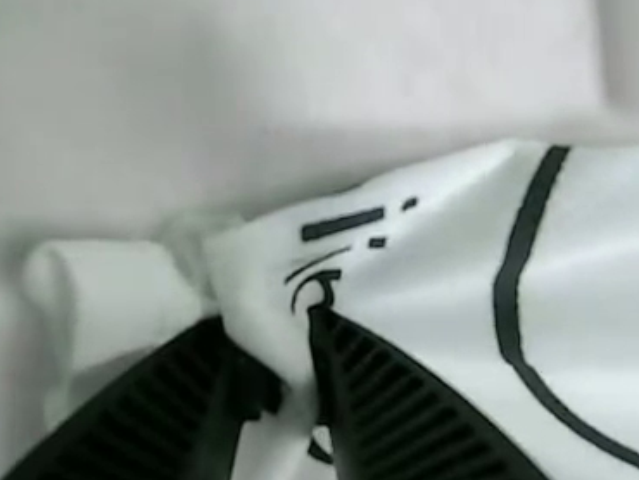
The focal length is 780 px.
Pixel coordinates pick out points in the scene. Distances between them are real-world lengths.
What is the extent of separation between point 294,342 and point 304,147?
36 mm

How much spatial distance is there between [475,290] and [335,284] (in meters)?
0.025

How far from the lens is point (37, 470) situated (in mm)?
92

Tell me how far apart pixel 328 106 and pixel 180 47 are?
0.092 feet

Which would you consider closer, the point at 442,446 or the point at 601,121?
the point at 442,446

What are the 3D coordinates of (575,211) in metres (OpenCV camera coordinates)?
(0.045, -0.005, 0.138)

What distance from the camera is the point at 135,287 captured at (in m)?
0.131

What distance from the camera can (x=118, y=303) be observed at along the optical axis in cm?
12.9

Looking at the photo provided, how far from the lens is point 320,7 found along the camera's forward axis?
0.132 m

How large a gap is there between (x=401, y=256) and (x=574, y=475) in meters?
0.058

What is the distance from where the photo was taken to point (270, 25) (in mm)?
133

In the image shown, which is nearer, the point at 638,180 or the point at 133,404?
the point at 133,404

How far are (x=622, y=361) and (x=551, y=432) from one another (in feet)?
0.063

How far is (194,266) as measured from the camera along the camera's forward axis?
0.440 feet

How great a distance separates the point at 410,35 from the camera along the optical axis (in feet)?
0.443

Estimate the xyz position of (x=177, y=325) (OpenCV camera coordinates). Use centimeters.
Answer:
(-2.4, 1.4, 13.3)

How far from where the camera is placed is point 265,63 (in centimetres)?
13.5

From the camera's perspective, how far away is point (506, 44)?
0.448 ft

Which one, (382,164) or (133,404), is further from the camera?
(382,164)

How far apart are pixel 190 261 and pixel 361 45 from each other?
4.8 centimetres

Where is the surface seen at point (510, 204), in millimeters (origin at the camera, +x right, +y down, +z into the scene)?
(34, -6, 137)
